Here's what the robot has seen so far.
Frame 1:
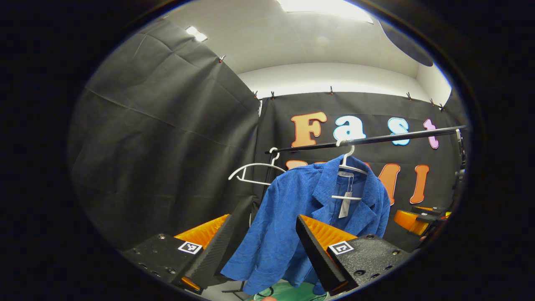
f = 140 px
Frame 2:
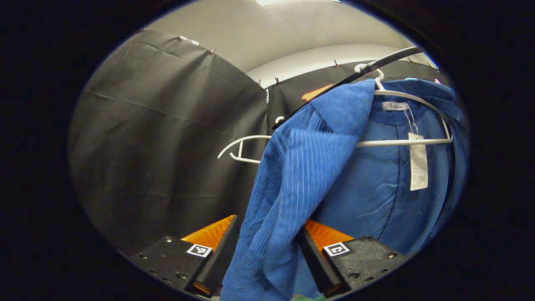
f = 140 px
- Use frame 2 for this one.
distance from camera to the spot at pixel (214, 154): 24.6 inches
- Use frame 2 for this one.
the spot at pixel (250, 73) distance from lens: 84.8 inches
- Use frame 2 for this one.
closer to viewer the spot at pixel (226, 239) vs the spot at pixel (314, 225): the spot at pixel (226, 239)
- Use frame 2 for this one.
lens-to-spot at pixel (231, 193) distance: 26.3 inches
